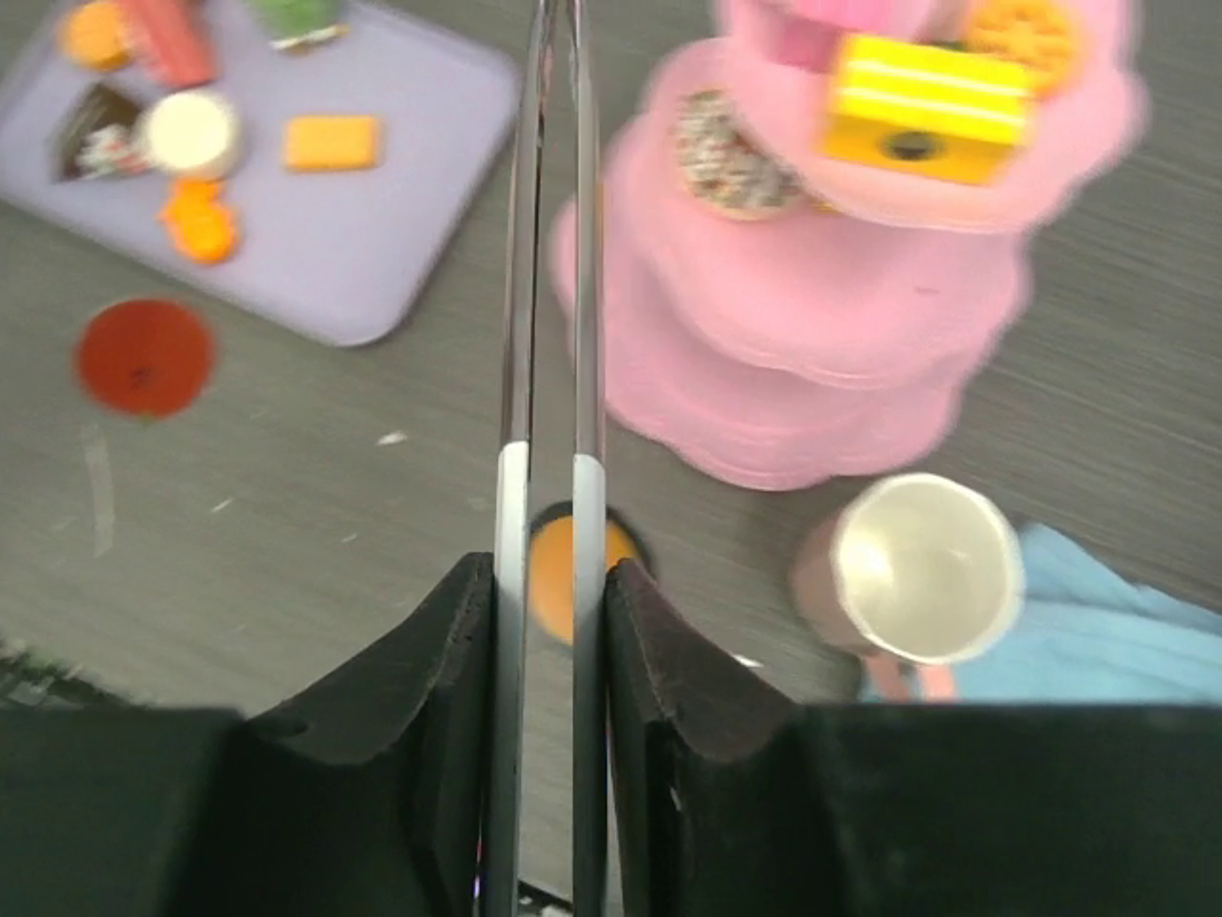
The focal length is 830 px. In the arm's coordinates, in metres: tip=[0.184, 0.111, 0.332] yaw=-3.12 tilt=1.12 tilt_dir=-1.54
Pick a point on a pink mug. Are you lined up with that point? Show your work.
Pink mug: pixel (907, 568)
Where the gripper would land if lowered straight down: (562, 639)
Gap right in the picture: about 0.188 m
Gap up in the picture: about 0.036 m
Picture right, in the arm's axes = (cos(yaw), sin(yaw)) = (cos(-3.12), sin(-3.12)) = (-1.000, -0.022)
Picture up, in the arm's axes = (-sin(yaw), cos(yaw)) = (0.022, -1.000)
Move = gap right * picture right + gap up * picture up = 0.188 * (-1.000, -0.022) + 0.036 * (0.022, -1.000) = (-0.187, -0.040) m
Goal = tip + move = (0.184, 0.111) + (-0.187, -0.040) = (-0.003, 0.071) m
Length of the move = sqrt((-0.187)^2 + (-0.040)^2) = 0.191 m
Lined up (within 0.02 m)? 0.191 >= 0.02, so no
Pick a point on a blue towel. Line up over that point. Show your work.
Blue towel: pixel (1110, 644)
Where the gripper would land if lowered straight down: (562, 639)
Gap right in the picture: about 0.280 m
Gap up in the picture: about -0.006 m
Picture right, in the arm's axes = (cos(yaw), sin(yaw)) = (cos(-3.12), sin(-3.12)) = (-1.000, -0.022)
Picture up, in the arm's axes = (-sin(yaw), cos(yaw)) = (0.022, -1.000)
Move = gap right * picture right + gap up * picture up = 0.280 * (-1.000, -0.022) + (-0.006) * (0.022, -1.000) = (-0.280, 0.000) m
Goal = tip + move = (0.184, 0.111) + (-0.280, 0.000) = (-0.096, 0.111) m
Length of the move = sqrt((-0.280)^2 + 0.000^2) = 0.280 m
Lined up to begin with (within 0.02 m)? 0.280 >= 0.02, so no
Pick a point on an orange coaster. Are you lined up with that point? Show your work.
Orange coaster: pixel (142, 358)
Where the gripper would land if lowered straight down: (562, 639)
Gap right in the picture: about -0.254 m
Gap up in the picture: about 0.167 m
Picture right, in the arm's axes = (cos(yaw), sin(yaw)) = (cos(-3.12), sin(-3.12)) = (-1.000, -0.022)
Picture up, in the arm's axes = (-sin(yaw), cos(yaw)) = (0.022, -1.000)
Move = gap right * picture right + gap up * picture up = -0.254 * (-1.000, -0.022) + 0.167 * (0.022, -1.000) = (0.258, -0.161) m
Goal = tip + move = (0.184, 0.111) + (0.258, -0.161) = (0.442, -0.050) m
Length of the move = sqrt(0.258^2 + (-0.161)^2) = 0.304 m
Lined up (within 0.02 m)? 0.304 >= 0.02, so no
